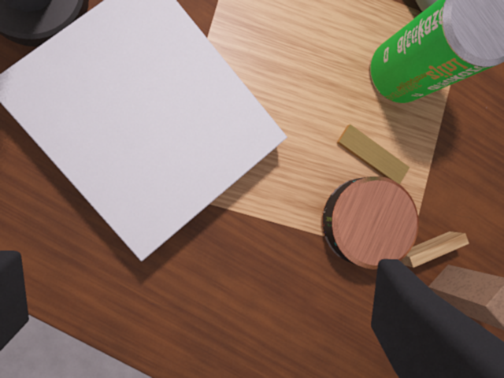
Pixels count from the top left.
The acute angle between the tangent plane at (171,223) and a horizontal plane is 0 degrees.
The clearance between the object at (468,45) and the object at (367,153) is 4 cm.
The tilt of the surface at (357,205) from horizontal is 0 degrees.
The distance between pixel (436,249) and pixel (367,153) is 11 cm.
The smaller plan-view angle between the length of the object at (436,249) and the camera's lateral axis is 20 degrees.
